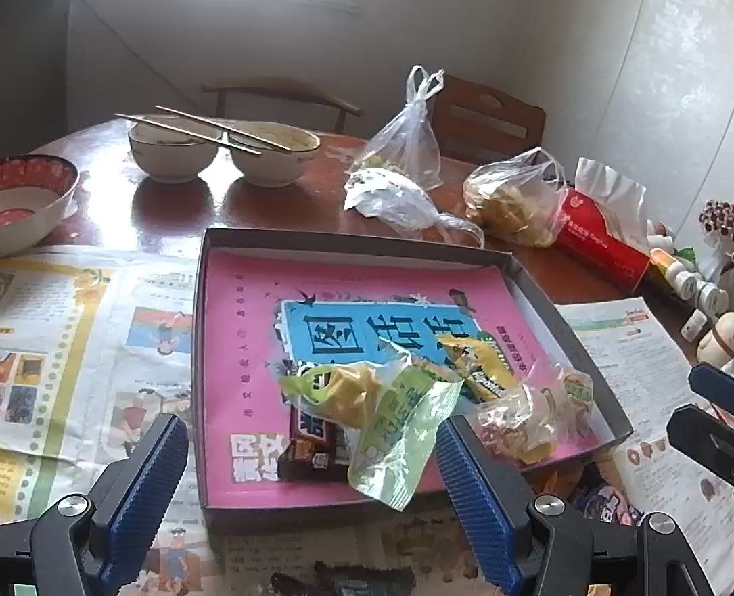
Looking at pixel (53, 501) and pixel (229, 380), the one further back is pixel (229, 380).
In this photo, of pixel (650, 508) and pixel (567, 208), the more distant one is pixel (567, 208).
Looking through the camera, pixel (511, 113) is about 122.8 centimetres away.
